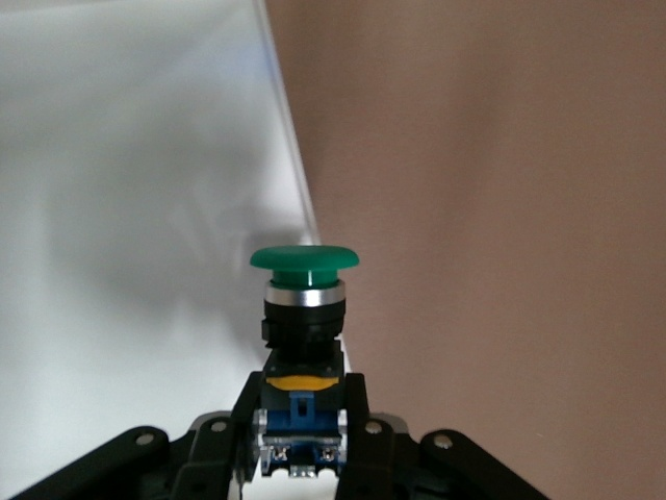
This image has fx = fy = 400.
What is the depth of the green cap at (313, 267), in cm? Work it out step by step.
Physical size ≈ 3.1 cm
Endpoints: (256, 267), (348, 267)
Size in pixels = 348 - 256 = 92 px
Distance = focal length * physical size / size in pixels = 400 * 3.1 / 92 = 13.5 cm
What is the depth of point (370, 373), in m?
0.29
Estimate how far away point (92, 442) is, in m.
0.20
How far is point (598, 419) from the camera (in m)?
0.34
